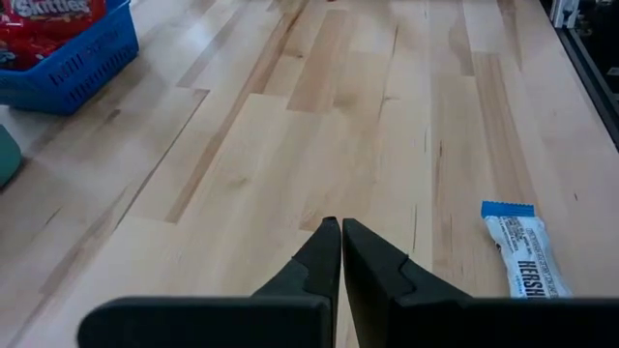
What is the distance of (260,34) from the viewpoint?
394 mm

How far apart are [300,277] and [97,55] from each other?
1.207 ft

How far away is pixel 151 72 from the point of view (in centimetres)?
35.3

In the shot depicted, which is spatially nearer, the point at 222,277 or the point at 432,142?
the point at 222,277

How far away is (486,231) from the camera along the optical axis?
206mm

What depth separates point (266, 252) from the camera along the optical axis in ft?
0.677

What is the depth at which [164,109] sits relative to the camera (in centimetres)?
30.9

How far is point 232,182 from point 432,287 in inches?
8.05

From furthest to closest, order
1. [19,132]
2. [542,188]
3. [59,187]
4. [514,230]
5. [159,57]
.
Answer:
[159,57] → [19,132] → [59,187] → [542,188] → [514,230]

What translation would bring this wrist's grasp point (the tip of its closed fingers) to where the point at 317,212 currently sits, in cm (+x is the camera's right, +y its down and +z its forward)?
(-0.6, 0.6, 11.4)

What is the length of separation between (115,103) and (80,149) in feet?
0.212

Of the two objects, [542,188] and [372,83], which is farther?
[372,83]

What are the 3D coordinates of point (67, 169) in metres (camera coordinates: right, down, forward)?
(-0.209, -0.006, 0.265)

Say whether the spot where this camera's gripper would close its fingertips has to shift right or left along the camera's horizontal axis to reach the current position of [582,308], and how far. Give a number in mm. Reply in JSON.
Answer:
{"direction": "right", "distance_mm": 20}

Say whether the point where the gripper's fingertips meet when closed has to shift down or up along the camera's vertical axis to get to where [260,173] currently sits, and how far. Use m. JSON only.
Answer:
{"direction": "up", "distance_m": 0.022}

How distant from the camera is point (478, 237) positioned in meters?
0.204

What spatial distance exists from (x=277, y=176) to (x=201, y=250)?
3.06 inches

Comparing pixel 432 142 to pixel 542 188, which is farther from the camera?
pixel 432 142

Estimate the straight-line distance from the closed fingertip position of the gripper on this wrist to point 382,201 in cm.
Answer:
12.4

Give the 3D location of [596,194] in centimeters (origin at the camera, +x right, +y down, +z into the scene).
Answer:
(20.0, 1.3, 21.8)

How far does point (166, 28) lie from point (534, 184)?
0.457 metres

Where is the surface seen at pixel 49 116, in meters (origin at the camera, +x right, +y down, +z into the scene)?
(-0.265, -0.061, 0.313)

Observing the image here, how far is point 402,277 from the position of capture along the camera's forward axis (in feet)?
0.213

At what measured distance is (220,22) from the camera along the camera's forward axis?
421 mm

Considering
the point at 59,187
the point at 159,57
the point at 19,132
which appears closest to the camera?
the point at 59,187

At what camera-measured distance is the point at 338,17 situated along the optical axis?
410 mm

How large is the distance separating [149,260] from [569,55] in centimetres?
44.0
